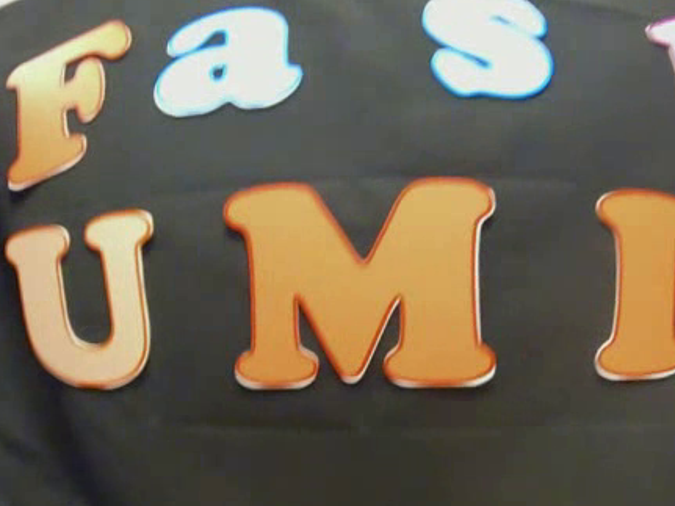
<question>Tell me the distance between pixel 671,331 and pixel 431,259. (Unit: inches) Round it.</question>
<answer>It comes to 14 inches.</answer>
<question>What distance separates pixel 431,259 from the camera? (Unit: inches) Round it.</question>
<answer>Somewhere near 26 inches.</answer>
<question>Can you measure pixel 472,430 to pixel 5,232? (Unit: inches) Round it.</question>
<answer>My estimate is 36 inches.</answer>
<question>Which is at less depth: pixel 489,480 or pixel 5,232?</question>
<answer>Closer: pixel 489,480</answer>
<question>How far is pixel 533,505 from me, looking through this camera? (Unit: inches) Round it.</question>
<answer>Looks like 23 inches.</answer>
<question>Estimate, in the real 3D scene, the distance from pixel 489,480 to pixel 533,505. (Unit: inches) Round it.</question>
<answer>approx 3 inches</answer>
<question>Does pixel 671,331 fall at a range of less than 10 inches from the camera?</question>
<answer>No</answer>
